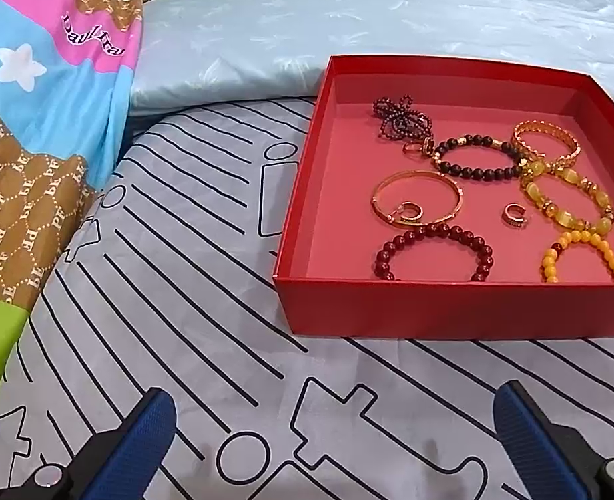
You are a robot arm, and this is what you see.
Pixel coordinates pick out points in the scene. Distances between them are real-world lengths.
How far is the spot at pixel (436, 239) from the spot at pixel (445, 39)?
I get 26.1 cm.
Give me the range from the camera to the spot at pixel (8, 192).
I'd estimate 29.7 cm.
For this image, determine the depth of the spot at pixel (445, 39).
37.2 cm from the camera.
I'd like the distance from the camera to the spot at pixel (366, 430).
Close to 17.2 cm.
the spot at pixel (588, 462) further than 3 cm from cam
yes
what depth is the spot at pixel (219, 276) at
24.3 cm.
